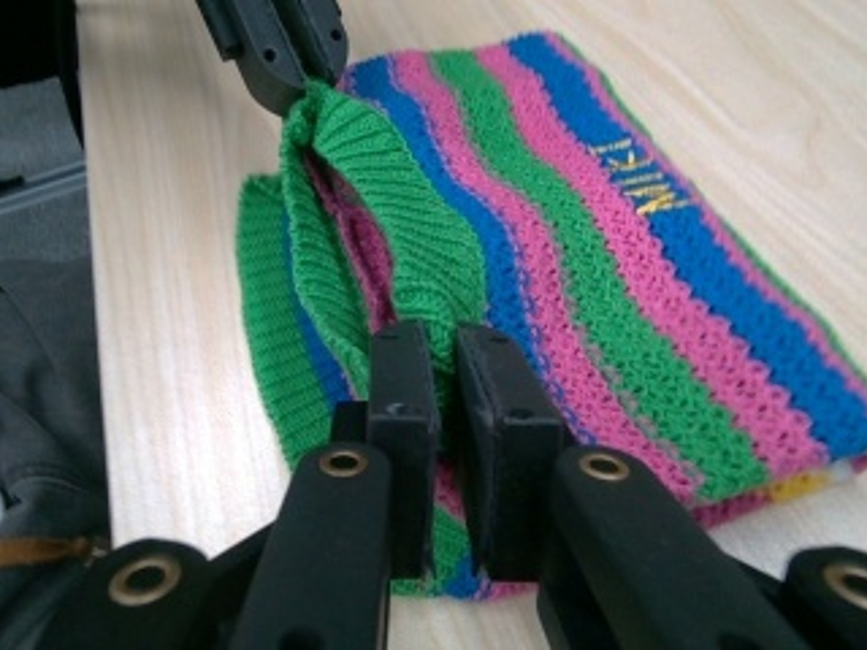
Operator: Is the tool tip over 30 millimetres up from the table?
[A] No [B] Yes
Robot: B
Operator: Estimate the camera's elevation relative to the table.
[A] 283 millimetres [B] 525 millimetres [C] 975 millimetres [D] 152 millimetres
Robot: D
